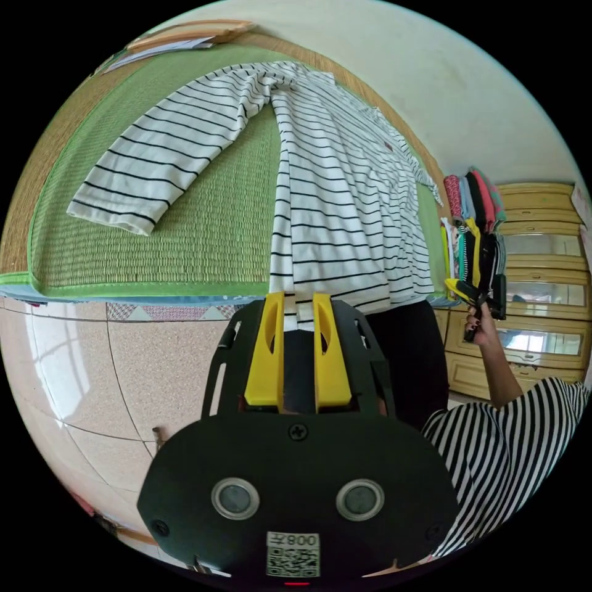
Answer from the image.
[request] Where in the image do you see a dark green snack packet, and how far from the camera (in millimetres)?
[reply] I don't see any dark green snack packet in this image.
[request] What's the depth of the spot at [203, 327] in this frame?
[reply] Around 787 mm.
[request] Does this frame include the green woven mat?
[reply] Yes.
[request] Tell me how far it is between the spot at [191, 250] and the spot at [198, 232].
[reply] Around 24 mm.
